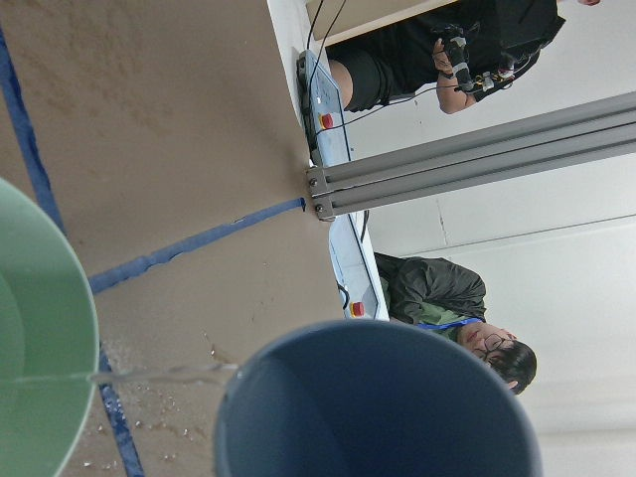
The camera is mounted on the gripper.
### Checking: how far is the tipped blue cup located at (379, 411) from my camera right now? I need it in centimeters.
Roughly 16.9 cm

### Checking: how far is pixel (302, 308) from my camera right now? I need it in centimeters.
Roughly 49.9 cm

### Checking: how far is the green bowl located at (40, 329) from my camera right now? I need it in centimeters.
Roughly 18.2 cm

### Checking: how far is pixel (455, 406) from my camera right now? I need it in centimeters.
Roughly 16.1 cm

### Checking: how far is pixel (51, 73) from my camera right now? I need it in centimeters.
Roughly 24.2 cm

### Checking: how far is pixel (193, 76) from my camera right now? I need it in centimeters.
Roughly 37.7 cm

